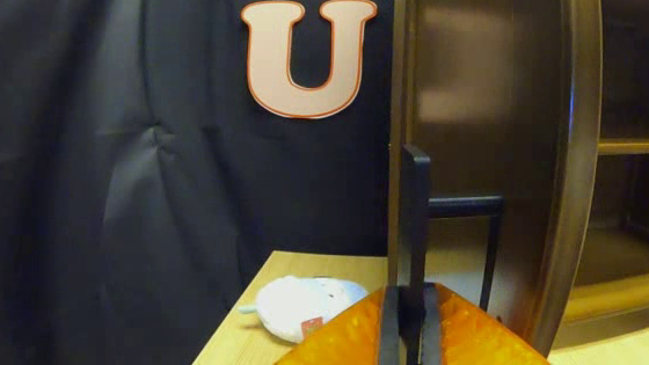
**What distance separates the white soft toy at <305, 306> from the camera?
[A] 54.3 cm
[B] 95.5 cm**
[A] 54.3 cm

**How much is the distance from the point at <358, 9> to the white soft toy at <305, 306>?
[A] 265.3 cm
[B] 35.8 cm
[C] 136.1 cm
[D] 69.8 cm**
[D] 69.8 cm

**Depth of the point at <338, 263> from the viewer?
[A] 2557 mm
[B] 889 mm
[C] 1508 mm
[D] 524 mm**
[B] 889 mm

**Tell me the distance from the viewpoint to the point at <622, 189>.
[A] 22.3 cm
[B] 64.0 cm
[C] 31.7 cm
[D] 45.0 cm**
[B] 64.0 cm

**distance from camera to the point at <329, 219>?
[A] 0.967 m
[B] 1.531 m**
[A] 0.967 m

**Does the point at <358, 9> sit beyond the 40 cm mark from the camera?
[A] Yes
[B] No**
[A] Yes

